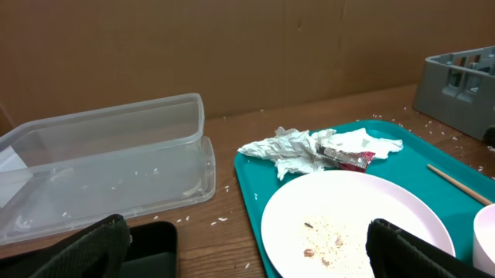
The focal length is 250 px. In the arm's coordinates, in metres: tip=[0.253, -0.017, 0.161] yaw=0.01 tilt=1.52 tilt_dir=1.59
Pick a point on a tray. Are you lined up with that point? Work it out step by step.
Tray: at (252, 184)
Where the gripper would land if lowered straight down: below the image
Gap right in the image ~ -0.012 m
Gap up in the image ~ 0.230 m
Image right, in the arm's axes = (cos(yaw), sin(yaw)) = (cos(0.01), sin(0.01)) = (1.000, 0.010)
Image up, in the arm's axes = (-sin(yaw), cos(yaw)) = (-0.010, 1.000)
Move = gap right * image right + gap up * image up = -0.012 * (1.000, 0.010) + 0.230 * (-0.010, 1.000) = (-0.014, 0.230) m
Goal = tip + move = (0.253, -0.017) + (-0.014, 0.230) = (0.239, 0.213) m
Length of the move = sqrt((-0.014)**2 + 0.230**2) = 0.230 m
Lined up (within 0.02 m)? 0.230 >= 0.02, so no
